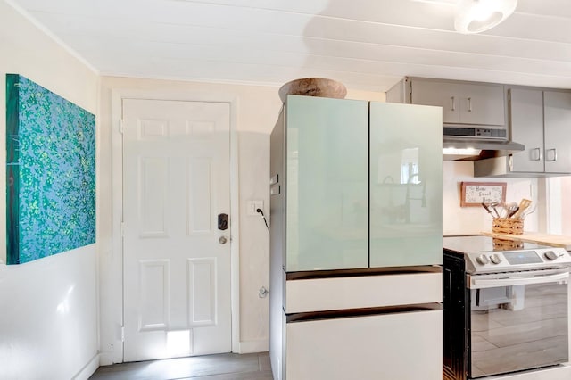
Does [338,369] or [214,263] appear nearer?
[338,369]

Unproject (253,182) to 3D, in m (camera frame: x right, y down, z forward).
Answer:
(-0.26, -0.06, 2.13)

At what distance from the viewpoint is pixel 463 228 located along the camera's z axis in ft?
8.04

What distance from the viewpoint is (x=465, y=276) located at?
5.40ft

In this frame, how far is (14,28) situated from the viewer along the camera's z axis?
1.25 meters

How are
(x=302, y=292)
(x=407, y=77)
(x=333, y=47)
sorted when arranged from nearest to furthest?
(x=302, y=292) < (x=333, y=47) < (x=407, y=77)

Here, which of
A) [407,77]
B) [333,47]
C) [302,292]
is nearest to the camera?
[302,292]

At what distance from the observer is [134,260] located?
6.48ft

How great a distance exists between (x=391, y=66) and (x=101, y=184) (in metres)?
2.29

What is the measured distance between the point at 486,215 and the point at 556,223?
71 cm

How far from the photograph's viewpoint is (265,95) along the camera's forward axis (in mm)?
2160

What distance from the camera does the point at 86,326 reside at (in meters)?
1.79

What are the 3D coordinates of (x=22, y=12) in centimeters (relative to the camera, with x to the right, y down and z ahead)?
(-130, -87, 129)

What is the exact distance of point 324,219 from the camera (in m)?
1.40

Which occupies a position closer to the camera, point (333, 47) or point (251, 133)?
point (333, 47)

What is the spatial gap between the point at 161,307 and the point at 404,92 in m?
2.48

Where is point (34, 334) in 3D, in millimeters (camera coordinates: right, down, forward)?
(-1296, 748, 1348)

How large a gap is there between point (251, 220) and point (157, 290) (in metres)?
0.87

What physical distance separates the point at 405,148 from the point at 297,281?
965 millimetres

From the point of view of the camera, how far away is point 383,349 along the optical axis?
144 cm

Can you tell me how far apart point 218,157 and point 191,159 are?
20cm

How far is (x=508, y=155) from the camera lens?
7.15ft
